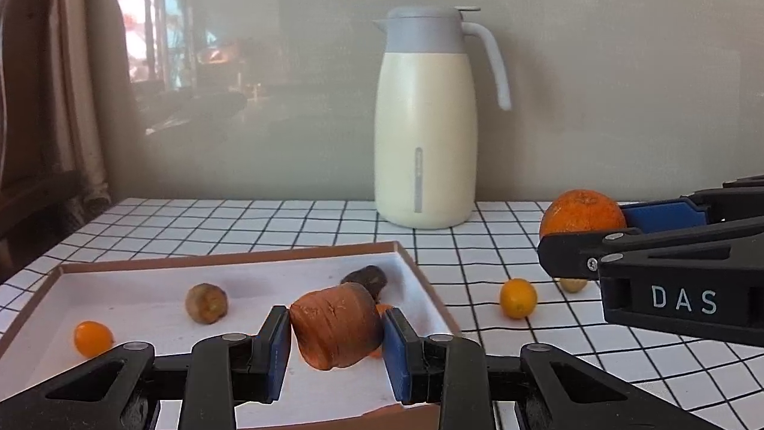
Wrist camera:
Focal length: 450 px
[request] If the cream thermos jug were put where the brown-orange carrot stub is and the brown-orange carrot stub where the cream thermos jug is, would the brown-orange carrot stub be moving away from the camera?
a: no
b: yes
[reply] b
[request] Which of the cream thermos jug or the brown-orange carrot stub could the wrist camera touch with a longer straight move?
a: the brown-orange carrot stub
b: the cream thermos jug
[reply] b
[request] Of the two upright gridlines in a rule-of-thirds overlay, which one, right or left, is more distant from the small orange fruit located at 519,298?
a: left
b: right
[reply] a
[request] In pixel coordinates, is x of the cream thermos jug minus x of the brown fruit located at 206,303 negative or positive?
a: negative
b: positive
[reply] b
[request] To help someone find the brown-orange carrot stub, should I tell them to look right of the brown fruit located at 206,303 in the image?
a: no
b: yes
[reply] b
